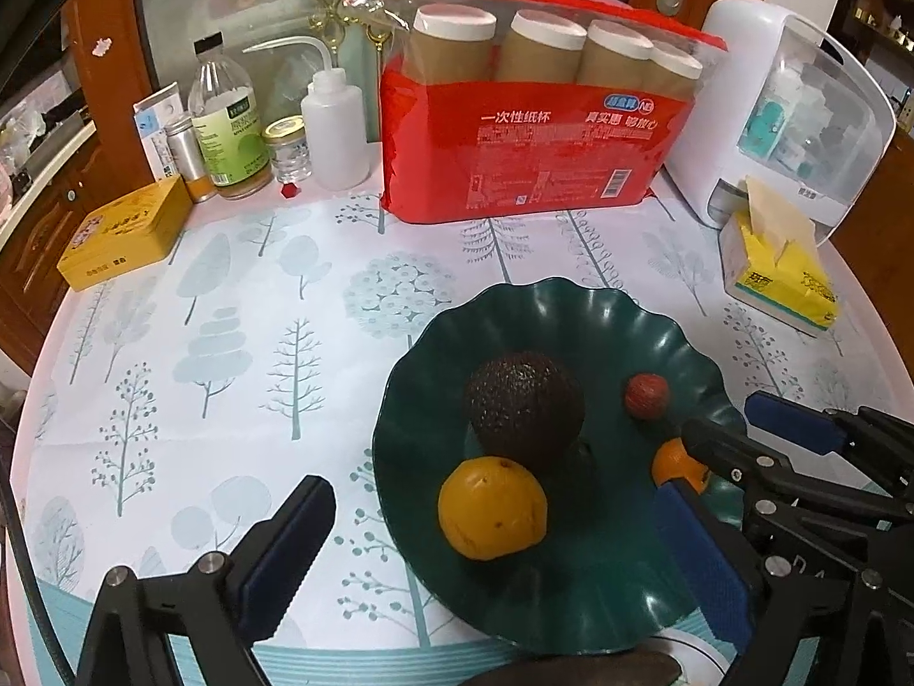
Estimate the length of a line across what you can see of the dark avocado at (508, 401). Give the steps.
Real span ≈ 6.5 cm
Opposite edges: (467, 384), (579, 432)
Span in the image = √((579 - 467)² + (432 - 384)²) = 122 px
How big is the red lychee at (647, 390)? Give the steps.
Real span ≈ 3.1 cm
Opposite edges: (642, 421), (651, 373)
Span in the image = √((651 - 642)² + (421 - 373)²) = 49 px
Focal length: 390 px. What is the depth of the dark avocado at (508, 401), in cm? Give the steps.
Depth = focal length · real span / span in the image = 390 · 6.5 / 122 = 20.8 cm
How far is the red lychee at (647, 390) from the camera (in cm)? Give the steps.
Depth = focal length · real span / span in the image = 390 · 3.1 / 49 = 24.7 cm
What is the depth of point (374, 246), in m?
0.317
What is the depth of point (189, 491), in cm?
19.6
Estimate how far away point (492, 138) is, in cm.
25.7
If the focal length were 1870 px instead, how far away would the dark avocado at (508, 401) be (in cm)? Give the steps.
Depth = focal length · real span / span in the image = 1870 · 6.5 / 122 = 99.6 cm
